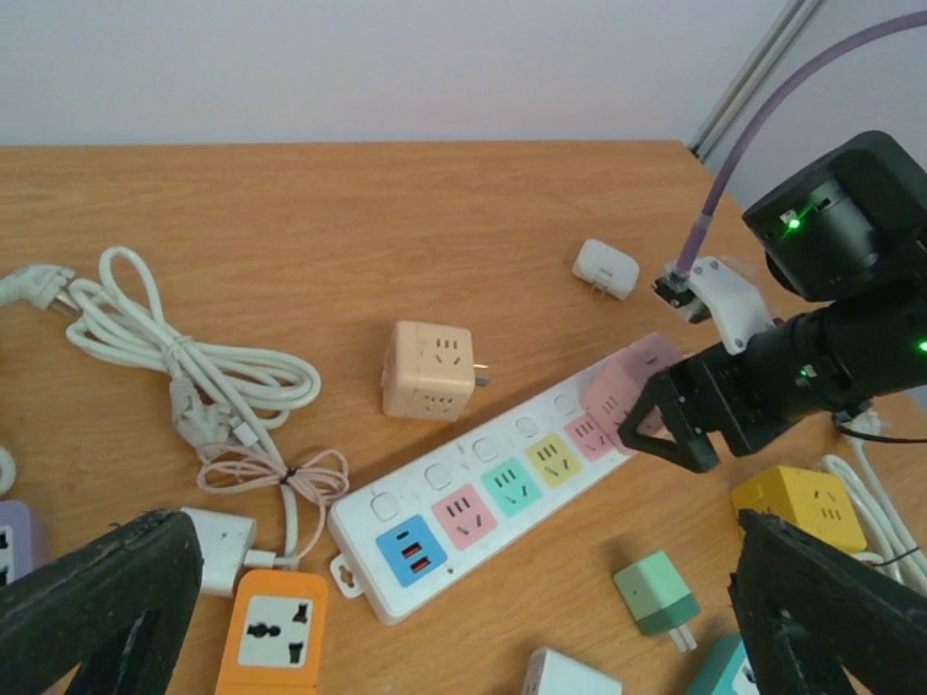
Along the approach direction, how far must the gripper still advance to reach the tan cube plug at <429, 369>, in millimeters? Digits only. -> 275
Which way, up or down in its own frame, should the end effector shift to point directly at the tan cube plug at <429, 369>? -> down
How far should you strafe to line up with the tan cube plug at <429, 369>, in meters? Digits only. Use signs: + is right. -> -0.026
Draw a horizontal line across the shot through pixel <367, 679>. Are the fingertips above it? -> yes
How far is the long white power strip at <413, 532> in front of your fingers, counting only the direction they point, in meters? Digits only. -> 0.193
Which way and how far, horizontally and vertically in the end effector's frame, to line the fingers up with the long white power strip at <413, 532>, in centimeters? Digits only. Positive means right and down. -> [-3.2, 18.6]
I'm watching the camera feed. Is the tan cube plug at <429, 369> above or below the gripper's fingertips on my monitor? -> above
